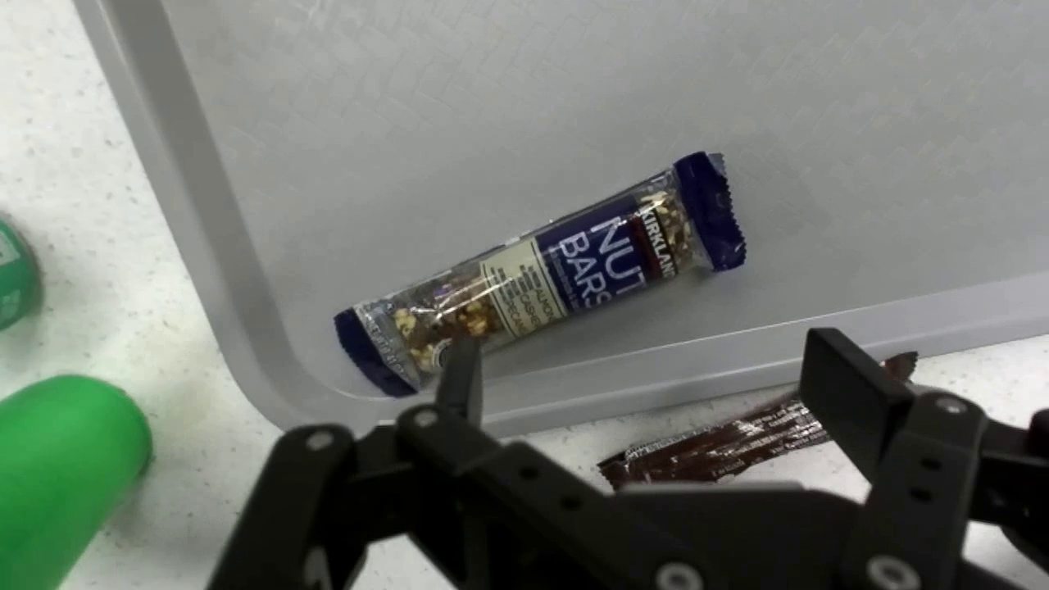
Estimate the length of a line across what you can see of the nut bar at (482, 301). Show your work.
Actual size: about 16.1 cm
Edge pixels: (347, 354), (731, 204)
Size in pixels = sqrt((731 - 347)^2 + (354 - 204)^2) = 412 px
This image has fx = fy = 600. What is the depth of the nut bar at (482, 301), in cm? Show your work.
Depth = focal length * actual size / size in pixels = 600 * 16.1 / 412 = 23.4 cm
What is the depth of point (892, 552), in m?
0.072
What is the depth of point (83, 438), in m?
0.227
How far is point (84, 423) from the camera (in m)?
0.232
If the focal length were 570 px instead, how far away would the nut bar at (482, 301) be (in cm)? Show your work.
Depth = focal length * actual size / size in pixels = 570 * 16.1 / 412 = 22.3 cm
